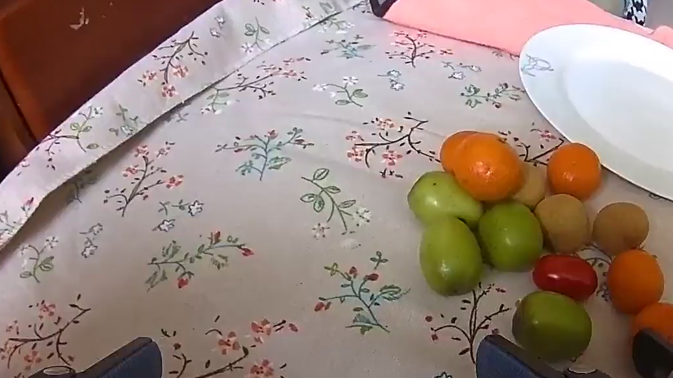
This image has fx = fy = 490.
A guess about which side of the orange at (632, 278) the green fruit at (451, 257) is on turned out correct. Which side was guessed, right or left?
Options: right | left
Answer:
left
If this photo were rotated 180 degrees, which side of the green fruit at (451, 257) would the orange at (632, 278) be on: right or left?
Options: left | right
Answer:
left
